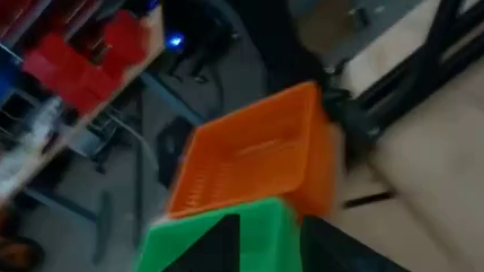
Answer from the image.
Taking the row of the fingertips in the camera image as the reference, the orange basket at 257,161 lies above it.
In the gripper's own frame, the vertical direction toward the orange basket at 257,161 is down.
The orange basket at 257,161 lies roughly 26.8 cm from the fingertips.
